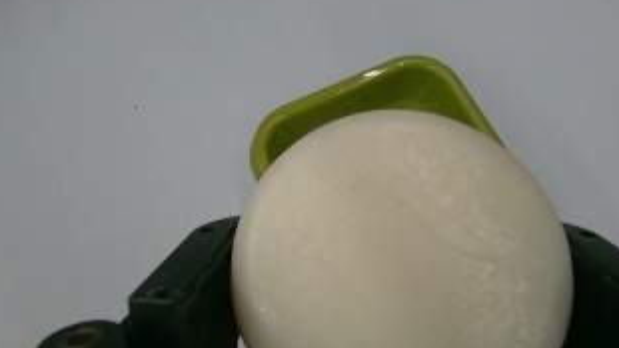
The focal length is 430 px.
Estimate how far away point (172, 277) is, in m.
0.071
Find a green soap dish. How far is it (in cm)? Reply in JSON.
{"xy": [414, 85], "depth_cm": 19.0}
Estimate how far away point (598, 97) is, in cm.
22.1
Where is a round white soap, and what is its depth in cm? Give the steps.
Pixel: (402, 259)
Edge pixels: (232, 280), (570, 280)
Size in the image = 570 - 232 = 338 px
Physical size: about 5.9 cm
Depth = focal length * physical size / size in the image = 430 * 5.9 / 338 = 7.5 cm
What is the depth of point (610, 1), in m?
0.240
